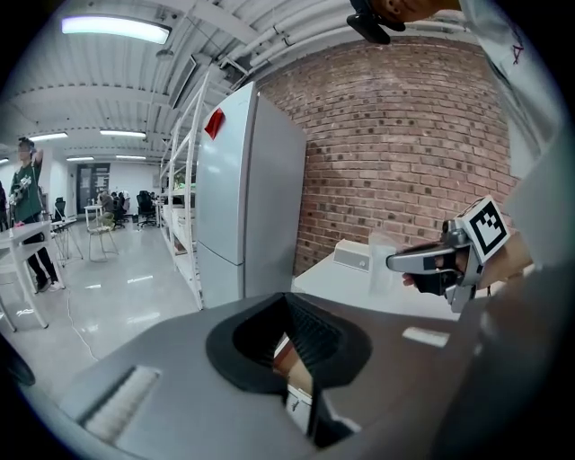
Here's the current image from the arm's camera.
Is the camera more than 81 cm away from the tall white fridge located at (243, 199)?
no
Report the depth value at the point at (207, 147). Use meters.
0.637 m or so.
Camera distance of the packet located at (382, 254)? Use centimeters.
18.5 cm from the camera.
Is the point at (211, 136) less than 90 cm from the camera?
yes
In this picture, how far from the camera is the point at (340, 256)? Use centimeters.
54.3 cm or so.
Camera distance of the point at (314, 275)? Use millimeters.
The camera is 452 mm from the point at (314, 275).
